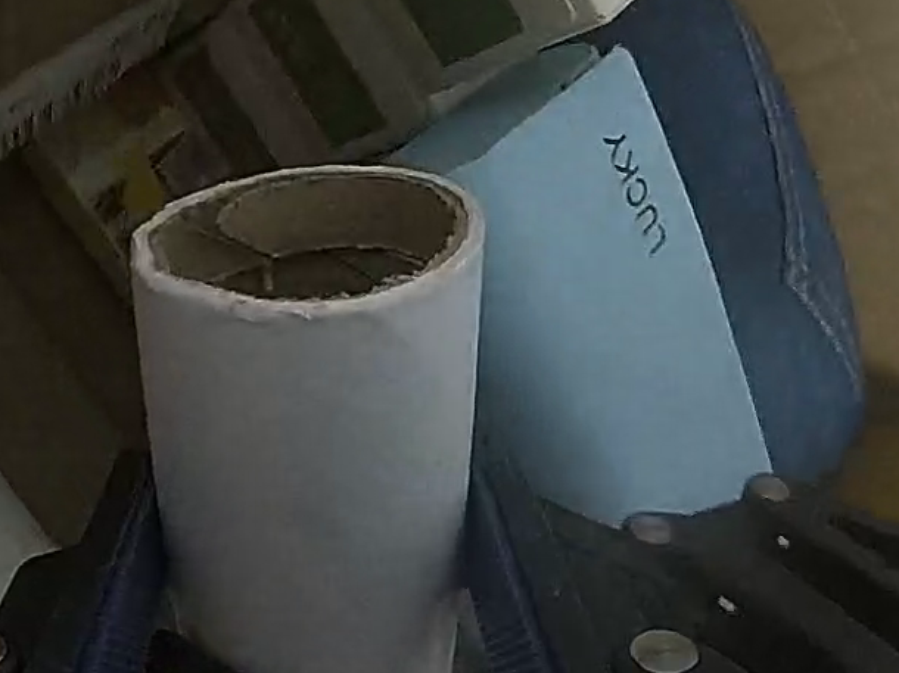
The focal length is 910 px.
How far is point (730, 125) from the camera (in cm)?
18.9
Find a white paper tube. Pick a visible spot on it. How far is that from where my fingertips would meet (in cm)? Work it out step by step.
Where the fingertips would meet: pixel (333, 484), depth ≈ 13.1 cm
White paper tube: pixel (304, 308), depth ≈ 9.0 cm
Forward = object depth − fingertip depth = 9.0 − 13.1 = -4.1 cm
Right of the fingertips ≈ -0.3 cm
Down from the fingertips ≈ -2.9 cm
Distance = √(forward² + right² + down²) = √((-4.1)² + (-0.3)² + (-2.9)²) = 5.0 cm
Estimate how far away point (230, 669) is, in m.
0.10
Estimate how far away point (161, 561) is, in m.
0.11
